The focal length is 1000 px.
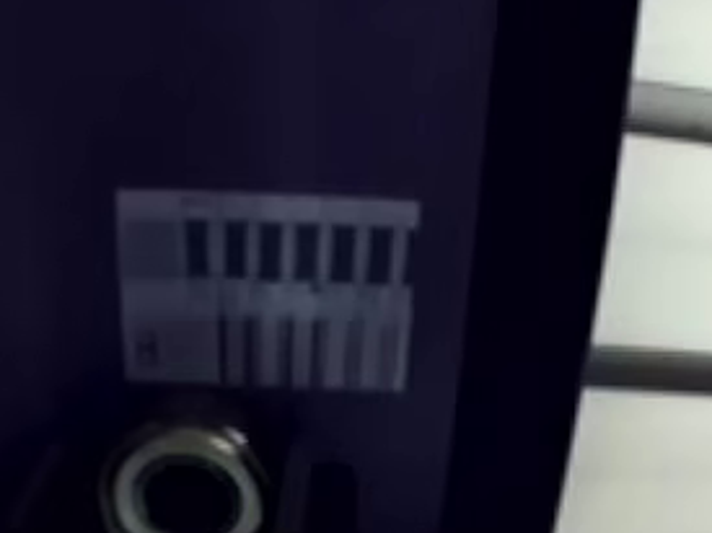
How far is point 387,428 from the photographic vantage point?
17.8 cm

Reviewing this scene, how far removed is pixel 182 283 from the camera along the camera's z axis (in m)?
0.167

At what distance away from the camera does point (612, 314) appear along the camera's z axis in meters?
0.178

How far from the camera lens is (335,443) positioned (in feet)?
0.589

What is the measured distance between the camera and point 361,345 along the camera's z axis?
0.565 feet

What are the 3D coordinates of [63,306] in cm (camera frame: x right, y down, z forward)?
(-5.1, 0.6, 16.8)

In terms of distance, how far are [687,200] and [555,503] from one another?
59mm

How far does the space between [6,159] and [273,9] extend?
0.166ft

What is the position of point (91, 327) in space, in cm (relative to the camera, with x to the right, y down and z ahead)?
(-4.6, 1.0, 17.0)

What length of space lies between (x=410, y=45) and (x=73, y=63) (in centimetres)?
5.3

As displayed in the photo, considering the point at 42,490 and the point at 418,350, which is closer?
the point at 42,490

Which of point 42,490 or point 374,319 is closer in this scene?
point 42,490

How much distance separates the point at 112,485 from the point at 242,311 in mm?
39

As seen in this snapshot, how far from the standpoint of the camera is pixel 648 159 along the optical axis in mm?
168

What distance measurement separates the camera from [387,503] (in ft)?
0.606

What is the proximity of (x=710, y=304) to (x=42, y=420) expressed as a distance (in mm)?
127

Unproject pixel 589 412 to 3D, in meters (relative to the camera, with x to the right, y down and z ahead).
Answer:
(0.045, 0.028, 0.186)

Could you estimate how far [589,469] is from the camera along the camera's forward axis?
0.626 ft

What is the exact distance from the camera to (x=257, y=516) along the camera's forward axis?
173 millimetres
